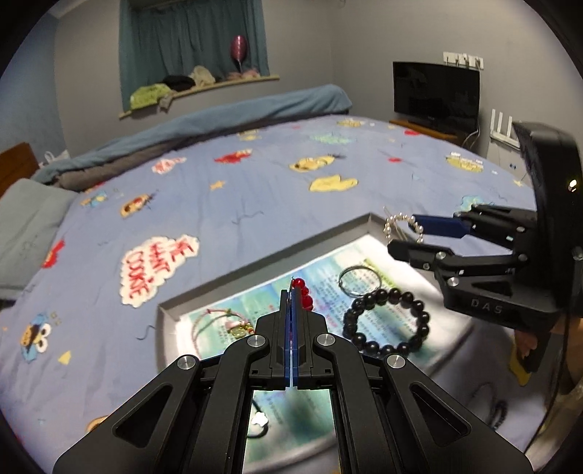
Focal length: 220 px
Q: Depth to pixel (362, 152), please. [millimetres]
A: Roughly 587 mm.
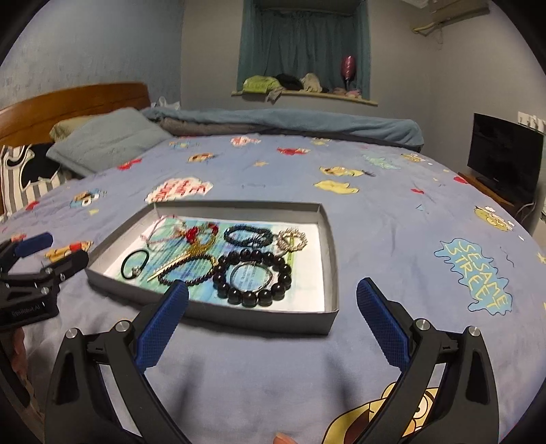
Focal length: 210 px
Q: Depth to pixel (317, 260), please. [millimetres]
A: Roughly 244 mm.
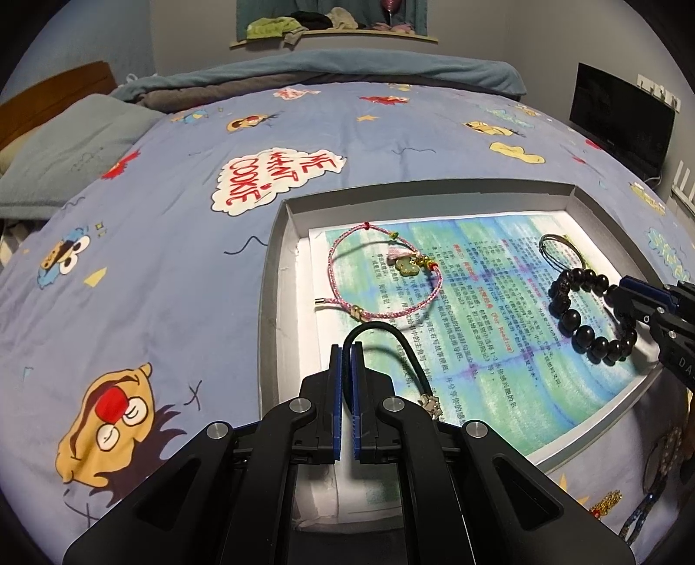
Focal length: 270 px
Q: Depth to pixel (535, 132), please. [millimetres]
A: Roughly 450 mm.
